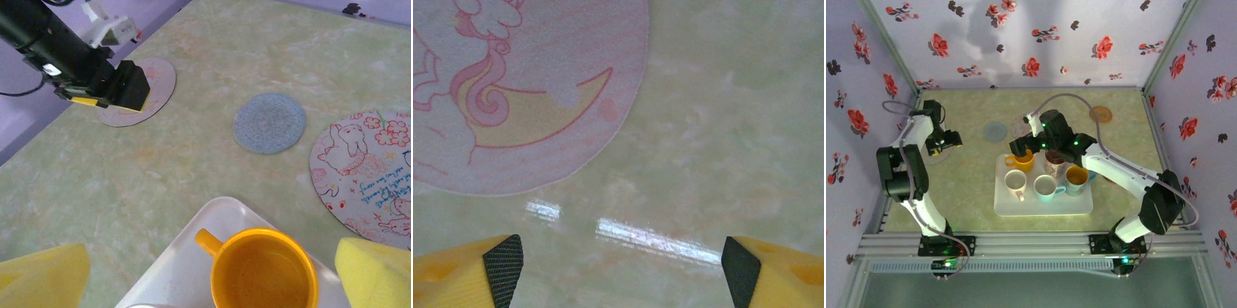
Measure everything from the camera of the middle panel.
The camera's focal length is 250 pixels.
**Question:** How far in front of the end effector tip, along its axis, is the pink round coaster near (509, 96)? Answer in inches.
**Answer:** Roughly 2.4 inches ahead of the tips.

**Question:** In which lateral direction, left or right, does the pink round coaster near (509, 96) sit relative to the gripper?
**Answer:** Going by the photo, left.

